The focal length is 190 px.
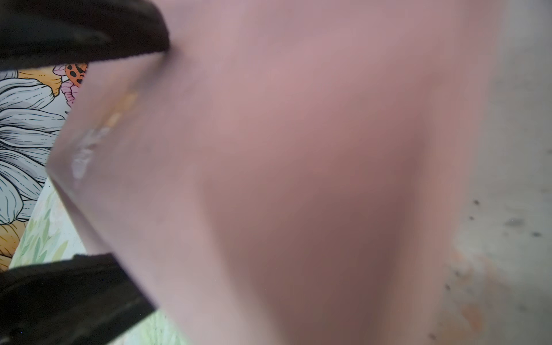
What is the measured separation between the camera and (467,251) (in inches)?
2.66

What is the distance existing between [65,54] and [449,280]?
0.144m

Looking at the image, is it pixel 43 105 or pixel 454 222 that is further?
pixel 43 105

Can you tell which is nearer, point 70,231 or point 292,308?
point 292,308

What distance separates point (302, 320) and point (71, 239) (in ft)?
1.096

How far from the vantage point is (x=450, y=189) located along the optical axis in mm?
75

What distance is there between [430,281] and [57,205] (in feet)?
1.641

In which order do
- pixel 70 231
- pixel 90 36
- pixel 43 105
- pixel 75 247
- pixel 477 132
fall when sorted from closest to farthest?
pixel 90 36
pixel 477 132
pixel 75 247
pixel 70 231
pixel 43 105

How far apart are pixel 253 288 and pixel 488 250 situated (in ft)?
0.283

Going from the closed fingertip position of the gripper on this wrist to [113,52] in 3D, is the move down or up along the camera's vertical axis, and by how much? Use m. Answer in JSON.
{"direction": "up", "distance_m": 0.090}

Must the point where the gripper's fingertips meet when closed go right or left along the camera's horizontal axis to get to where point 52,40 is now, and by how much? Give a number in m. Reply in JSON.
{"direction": "left", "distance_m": 0.060}

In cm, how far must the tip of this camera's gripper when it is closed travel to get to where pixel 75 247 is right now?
29.2

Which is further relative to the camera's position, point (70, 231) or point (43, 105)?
point (43, 105)

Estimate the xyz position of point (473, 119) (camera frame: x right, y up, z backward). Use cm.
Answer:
(8.1, 2.4, -7.7)

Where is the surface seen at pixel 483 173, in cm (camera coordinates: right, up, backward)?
(7.8, 0.3, -7.0)

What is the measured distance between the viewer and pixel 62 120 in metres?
0.475

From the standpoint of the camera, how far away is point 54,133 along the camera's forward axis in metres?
0.465

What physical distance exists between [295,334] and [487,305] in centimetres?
6.3

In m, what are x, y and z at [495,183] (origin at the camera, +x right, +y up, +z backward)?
(0.079, 0.000, -0.068)

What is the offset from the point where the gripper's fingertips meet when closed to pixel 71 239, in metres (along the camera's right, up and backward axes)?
(-0.268, -0.020, -0.166)

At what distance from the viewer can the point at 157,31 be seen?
60 mm

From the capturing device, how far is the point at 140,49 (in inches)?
2.55

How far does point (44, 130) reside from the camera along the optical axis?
45.3 cm

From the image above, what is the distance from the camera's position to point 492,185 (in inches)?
2.69

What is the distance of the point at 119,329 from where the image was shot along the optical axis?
0.050m

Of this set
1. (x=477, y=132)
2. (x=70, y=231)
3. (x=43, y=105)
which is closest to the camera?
(x=477, y=132)
